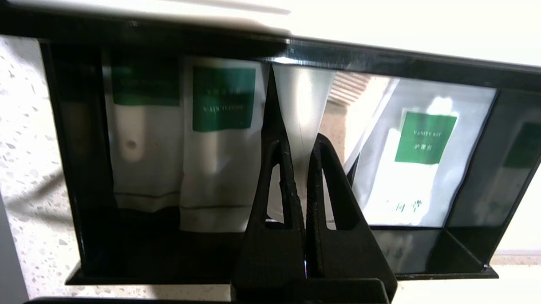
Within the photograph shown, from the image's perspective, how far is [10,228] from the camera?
17.2cm

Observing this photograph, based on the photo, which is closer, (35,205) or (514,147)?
(514,147)

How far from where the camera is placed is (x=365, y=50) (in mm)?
87

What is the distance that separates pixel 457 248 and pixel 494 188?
0.040 m

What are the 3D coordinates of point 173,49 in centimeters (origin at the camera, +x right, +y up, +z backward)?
(-2.7, 2.9, -8.2)

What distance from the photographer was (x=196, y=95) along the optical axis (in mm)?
127

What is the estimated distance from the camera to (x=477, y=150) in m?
0.160

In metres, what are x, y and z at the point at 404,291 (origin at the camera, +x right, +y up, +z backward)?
(0.109, -0.113, -0.229)

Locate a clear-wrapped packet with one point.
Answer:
(307, 107)

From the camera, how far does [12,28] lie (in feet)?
0.245

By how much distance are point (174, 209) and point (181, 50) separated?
98 mm

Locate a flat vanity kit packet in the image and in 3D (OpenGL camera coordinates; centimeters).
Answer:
[422,160], at (8.4, -0.5, -15.6)

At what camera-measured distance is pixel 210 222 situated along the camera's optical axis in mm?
157

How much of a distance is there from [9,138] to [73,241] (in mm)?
70

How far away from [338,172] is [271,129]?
45mm

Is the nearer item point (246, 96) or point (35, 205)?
point (246, 96)

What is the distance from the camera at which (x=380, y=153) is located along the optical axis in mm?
154

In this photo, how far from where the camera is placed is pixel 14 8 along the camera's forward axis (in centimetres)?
7.3

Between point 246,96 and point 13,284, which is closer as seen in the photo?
point 246,96
